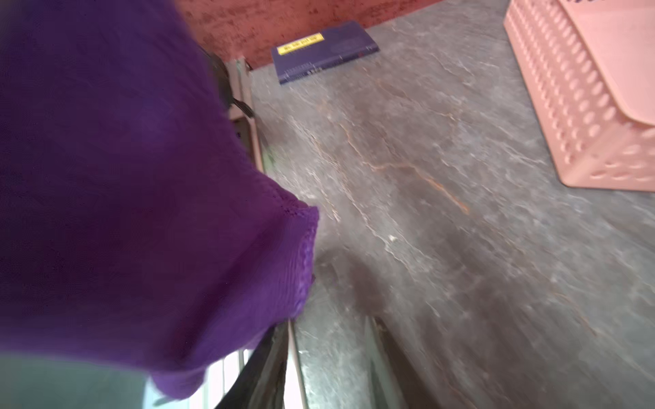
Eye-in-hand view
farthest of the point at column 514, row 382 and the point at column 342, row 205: The point at column 342, row 205.
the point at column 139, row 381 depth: 20 centimetres.
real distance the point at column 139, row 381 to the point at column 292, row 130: 30 centimetres.
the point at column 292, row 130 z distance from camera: 34 centimetres.
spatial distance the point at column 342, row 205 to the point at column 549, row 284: 18 centimetres.
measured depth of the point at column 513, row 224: 21 centimetres.
